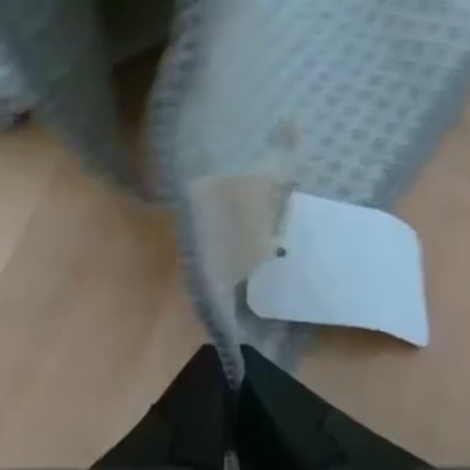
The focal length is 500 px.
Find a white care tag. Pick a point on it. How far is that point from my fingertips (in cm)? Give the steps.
Where the fingertips would meet: at (228, 369), depth ≈ 11.0 cm
White care tag: at (340, 277), depth ≈ 12.8 cm
Ahead = object depth - fingertip depth = 12.8 - 11.0 = 1.8 cm
Right of the fingertips ≈ 3.1 cm
Down from the fingertips ≈ -2.0 cm
Straight-line distance = sqrt(ahead^2 + right^2 + down^2) = sqrt(1.8^2 + 3.1^2 + (-2.0)^2) = 4.1 cm
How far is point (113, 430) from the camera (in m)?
0.121
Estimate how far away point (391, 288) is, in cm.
12.7
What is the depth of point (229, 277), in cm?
12.7
